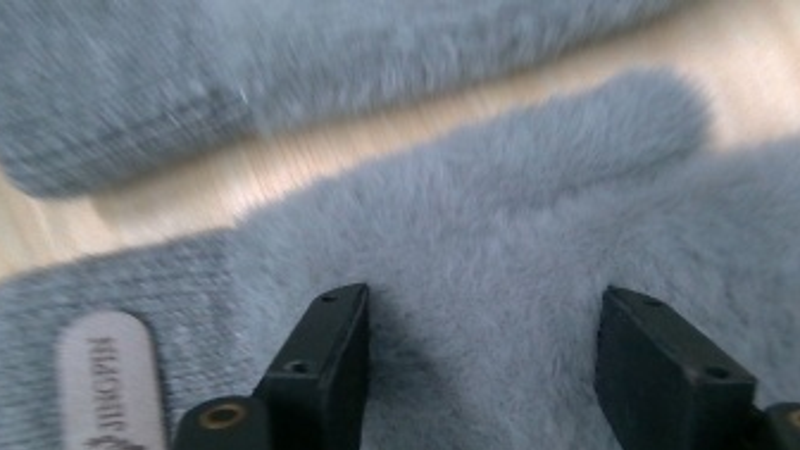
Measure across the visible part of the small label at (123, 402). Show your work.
Physical span ~ 1.8 cm
Edge pixels: (61, 409), (160, 398)
Span in pixels = sqrt((160 - 61)**2 + (409 - 398)**2) = 100 px
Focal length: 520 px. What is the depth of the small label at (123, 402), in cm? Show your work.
Distance from the camera = focal length * physical span / span in pixels = 520 * 1.8 / 100 = 9.4 cm
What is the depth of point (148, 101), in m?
0.117
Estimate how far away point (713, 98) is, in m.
0.132
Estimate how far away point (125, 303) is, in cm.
10.6
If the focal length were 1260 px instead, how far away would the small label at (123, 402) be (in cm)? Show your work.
Distance from the camera = focal length * physical span / span in pixels = 1260 * 1.8 / 100 = 22.7 cm
